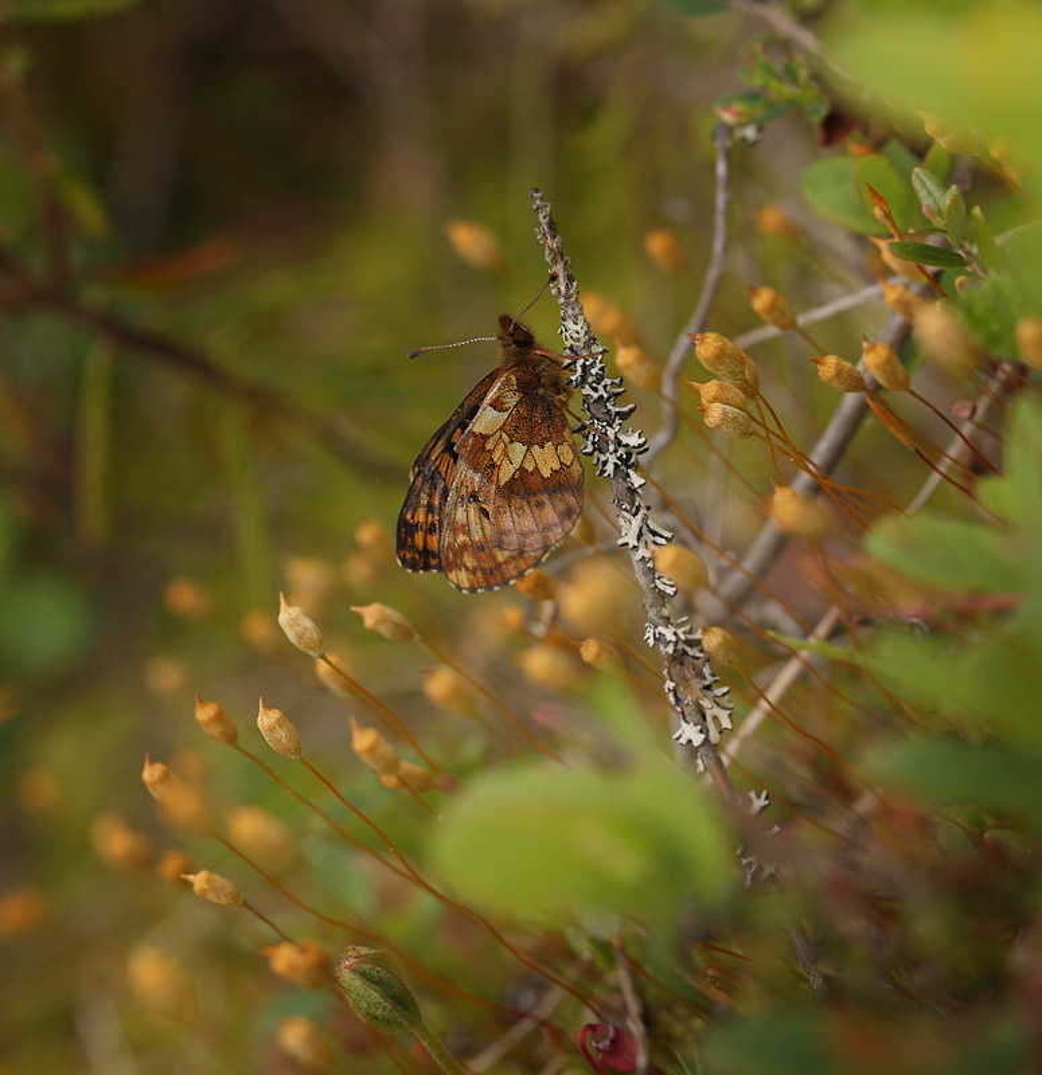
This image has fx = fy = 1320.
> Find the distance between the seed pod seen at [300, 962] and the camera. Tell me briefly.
4.0 in, roughly.
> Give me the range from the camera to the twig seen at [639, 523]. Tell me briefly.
3.8 in, roughly.
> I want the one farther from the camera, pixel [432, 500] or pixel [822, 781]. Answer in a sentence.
I think pixel [432, 500].
